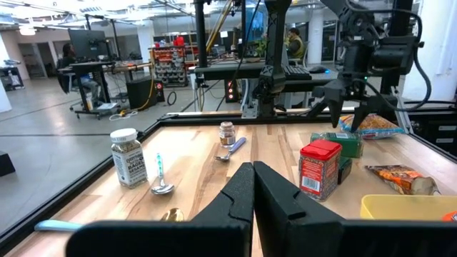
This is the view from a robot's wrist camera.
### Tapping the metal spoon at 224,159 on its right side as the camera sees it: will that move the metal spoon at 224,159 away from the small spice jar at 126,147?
no

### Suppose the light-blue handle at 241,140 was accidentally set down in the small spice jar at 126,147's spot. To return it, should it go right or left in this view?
right

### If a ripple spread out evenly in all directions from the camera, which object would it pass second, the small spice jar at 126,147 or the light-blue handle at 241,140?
the light-blue handle

